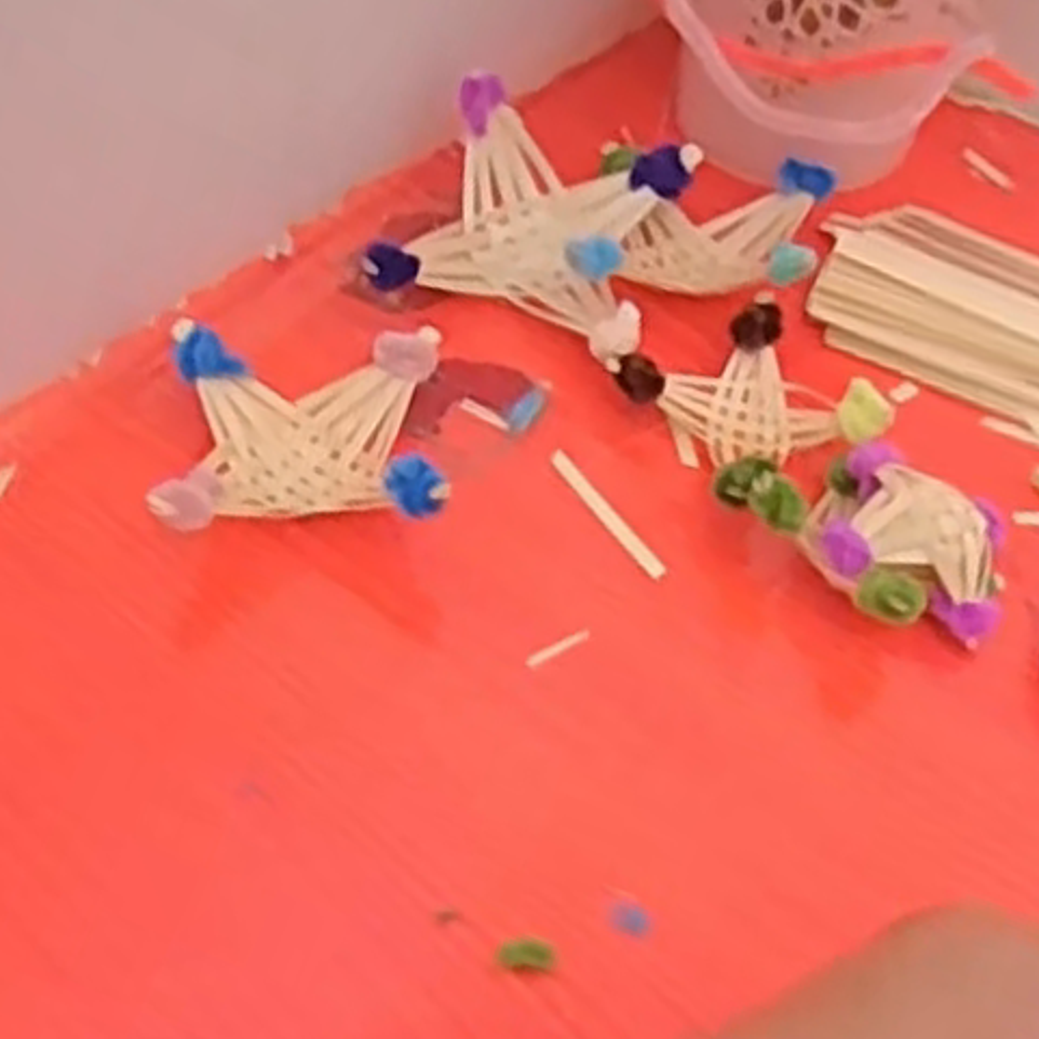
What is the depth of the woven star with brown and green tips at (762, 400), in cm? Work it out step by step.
Edges: (603, 329), (890, 425)
Real span ≈ 9.7 cm
Span in the image = √((890 − 603)² + (425 − 329)²) = 303 px
Focal length ≈ 1440 px
Distance from the camera = focal length × real span / span in the image = 1440 × 9.7 / 303 = 46.1 cm
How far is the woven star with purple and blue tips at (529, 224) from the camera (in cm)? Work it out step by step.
Edges: (366, 247), (615, 331)
Real span ≈ 9.2 cm
Span in the image = √((615 − 366)² + (331 − 247)²) = 263 px
Distance from the camera = focal length × real span / span in the image = 1440 × 9.2 / 263 = 50.4 cm
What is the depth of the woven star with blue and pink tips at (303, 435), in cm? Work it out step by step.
Edges: (150, 491), (449, 490)
Real span ≈ 9.3 cm
Span in the image = √((449 − 150)² + (491 − 490)²) = 299 px
Distance from the camera = focal length × real span / span in the image = 1440 × 9.3 / 299 = 44.8 cm
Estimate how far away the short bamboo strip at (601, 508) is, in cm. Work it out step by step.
Edges: (551, 453), (662, 579)
Real span ≈ 5.4 cm
Span in the image = √((662 − 551)² + (579 − 453)²) = 168 px
Distance from the camera = focal length × real span / span in the image = 1440 × 5.4 / 168 = 46.3 cm
